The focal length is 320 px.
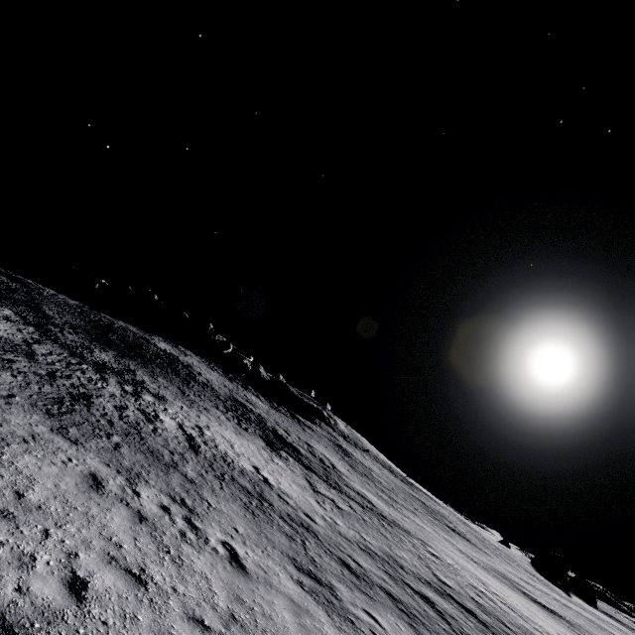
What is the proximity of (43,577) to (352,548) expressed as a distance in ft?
42.8

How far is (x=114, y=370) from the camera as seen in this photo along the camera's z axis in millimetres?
22484

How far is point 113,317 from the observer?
4625 cm

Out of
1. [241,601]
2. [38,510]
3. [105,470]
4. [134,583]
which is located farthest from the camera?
[105,470]

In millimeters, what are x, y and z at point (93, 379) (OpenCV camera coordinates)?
(-12431, 3445, 17641)

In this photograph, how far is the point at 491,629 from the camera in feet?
44.5

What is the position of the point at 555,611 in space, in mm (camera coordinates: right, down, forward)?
(21868, 27073, 29219)

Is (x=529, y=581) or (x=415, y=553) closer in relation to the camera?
(x=415, y=553)

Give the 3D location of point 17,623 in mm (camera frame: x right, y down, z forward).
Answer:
(-3488, 3557, 3689)

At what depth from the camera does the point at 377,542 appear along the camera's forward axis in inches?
689

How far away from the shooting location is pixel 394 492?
43.2 metres

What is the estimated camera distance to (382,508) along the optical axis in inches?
1156

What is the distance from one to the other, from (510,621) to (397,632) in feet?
42.6

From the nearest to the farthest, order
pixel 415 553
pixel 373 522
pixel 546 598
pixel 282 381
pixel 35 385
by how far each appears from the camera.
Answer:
pixel 35 385
pixel 415 553
pixel 373 522
pixel 546 598
pixel 282 381

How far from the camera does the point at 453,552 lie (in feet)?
94.7

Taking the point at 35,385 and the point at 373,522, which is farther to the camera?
the point at 373,522

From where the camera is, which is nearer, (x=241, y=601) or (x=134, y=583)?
(x=134, y=583)

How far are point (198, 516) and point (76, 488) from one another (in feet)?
11.3

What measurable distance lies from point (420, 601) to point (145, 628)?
38.9 ft

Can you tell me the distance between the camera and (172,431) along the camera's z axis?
1605 cm

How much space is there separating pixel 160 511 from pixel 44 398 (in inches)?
274

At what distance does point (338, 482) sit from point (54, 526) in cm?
2718

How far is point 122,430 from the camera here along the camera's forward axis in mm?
12469
